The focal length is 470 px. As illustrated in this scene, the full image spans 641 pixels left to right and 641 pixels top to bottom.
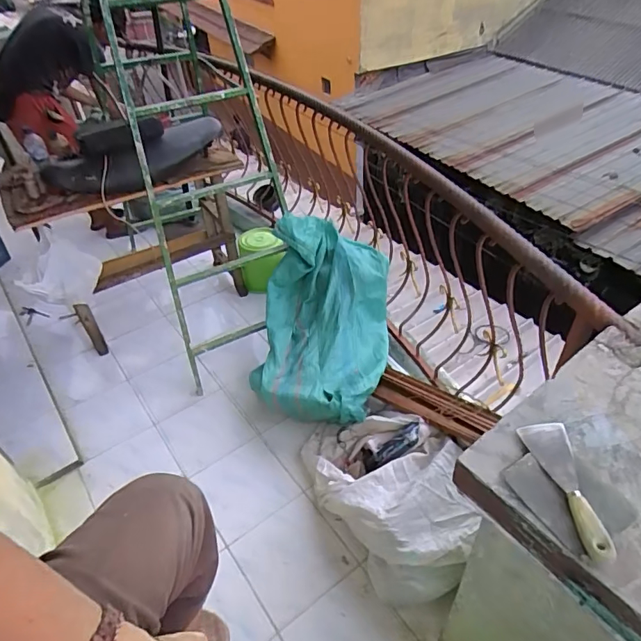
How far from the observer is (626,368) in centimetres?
81.8

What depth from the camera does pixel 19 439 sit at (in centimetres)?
175.7

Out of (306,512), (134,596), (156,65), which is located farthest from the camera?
(156,65)

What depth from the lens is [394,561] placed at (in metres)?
1.27

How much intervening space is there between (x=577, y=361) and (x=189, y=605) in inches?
28.09

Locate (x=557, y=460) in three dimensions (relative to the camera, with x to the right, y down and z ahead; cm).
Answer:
(33.5, 19.7, 66.8)

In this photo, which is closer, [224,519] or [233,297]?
[224,519]

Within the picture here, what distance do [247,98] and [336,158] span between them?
1.630 feet

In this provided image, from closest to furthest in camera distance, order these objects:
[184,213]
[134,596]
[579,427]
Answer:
[134,596] < [579,427] < [184,213]

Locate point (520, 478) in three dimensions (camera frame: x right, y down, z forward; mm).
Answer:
(281, 222, 667)

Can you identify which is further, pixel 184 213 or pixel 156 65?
pixel 184 213

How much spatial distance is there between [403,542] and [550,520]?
27.74 inches

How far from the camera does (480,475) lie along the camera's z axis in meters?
0.68

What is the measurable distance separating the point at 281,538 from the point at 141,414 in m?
0.79

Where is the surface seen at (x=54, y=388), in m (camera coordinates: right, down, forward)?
(-1.124, 0.289, 2.004)

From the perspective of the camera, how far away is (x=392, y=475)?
4.568 feet

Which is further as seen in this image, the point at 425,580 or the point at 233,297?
the point at 233,297

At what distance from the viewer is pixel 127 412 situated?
6.241 feet

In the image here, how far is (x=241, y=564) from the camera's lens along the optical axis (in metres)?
1.41

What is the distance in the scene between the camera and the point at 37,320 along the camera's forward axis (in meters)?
2.34

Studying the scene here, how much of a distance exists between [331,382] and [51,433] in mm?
1096

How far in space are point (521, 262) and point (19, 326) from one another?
234.2cm

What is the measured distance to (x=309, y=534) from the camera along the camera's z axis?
4.809 ft
